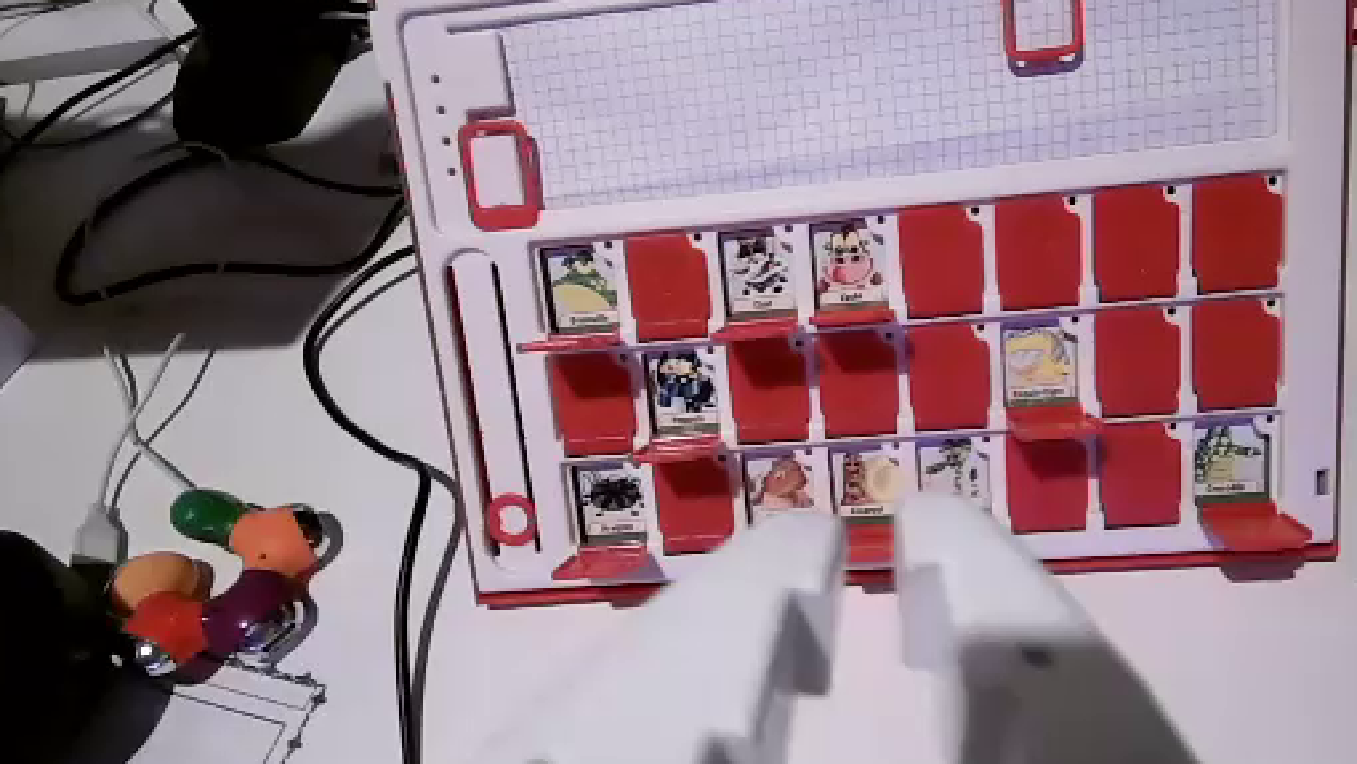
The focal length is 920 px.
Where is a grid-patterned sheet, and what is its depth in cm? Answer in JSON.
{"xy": [879, 75], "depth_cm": 29.7}
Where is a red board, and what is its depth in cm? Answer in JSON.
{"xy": [937, 235], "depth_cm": 30.6}
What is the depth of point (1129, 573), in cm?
33.1
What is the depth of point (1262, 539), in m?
0.311
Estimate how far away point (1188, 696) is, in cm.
30.7
